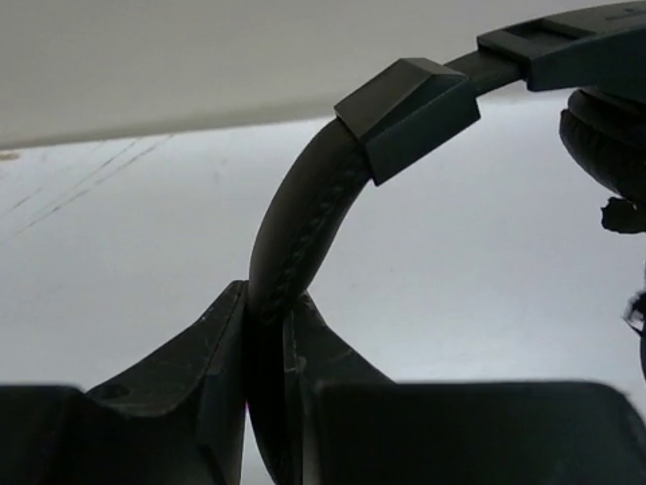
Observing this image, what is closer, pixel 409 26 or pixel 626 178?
pixel 626 178

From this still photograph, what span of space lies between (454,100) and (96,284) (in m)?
0.492

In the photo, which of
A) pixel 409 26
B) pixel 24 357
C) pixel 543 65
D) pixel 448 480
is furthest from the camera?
pixel 409 26

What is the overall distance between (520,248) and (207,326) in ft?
1.708

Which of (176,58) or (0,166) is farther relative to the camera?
(0,166)

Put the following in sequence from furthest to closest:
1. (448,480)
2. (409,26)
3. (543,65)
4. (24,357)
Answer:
(409,26), (24,357), (543,65), (448,480)

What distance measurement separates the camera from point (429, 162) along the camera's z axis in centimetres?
61.2

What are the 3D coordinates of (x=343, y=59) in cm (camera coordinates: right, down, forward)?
(2.2, -19.8, 57.1)

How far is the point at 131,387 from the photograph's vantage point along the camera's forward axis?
0.076 meters

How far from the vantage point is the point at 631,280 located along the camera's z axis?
566 mm

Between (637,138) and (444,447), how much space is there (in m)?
0.107

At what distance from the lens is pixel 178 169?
0.583 meters

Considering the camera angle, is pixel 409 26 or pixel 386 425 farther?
pixel 409 26

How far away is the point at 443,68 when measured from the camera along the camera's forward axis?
0.360 feet

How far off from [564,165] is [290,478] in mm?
601

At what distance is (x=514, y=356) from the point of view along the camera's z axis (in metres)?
0.522

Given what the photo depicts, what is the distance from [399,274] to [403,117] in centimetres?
45.5

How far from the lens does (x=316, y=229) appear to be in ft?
0.360

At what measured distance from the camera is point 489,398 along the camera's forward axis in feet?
0.111

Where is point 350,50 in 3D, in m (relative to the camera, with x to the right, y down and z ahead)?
(0.029, -0.205, 0.560)

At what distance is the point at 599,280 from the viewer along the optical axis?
1.847 feet

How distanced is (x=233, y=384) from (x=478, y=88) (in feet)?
0.248

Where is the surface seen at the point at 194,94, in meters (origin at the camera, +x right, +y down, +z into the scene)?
(-0.141, -0.162, 0.569)
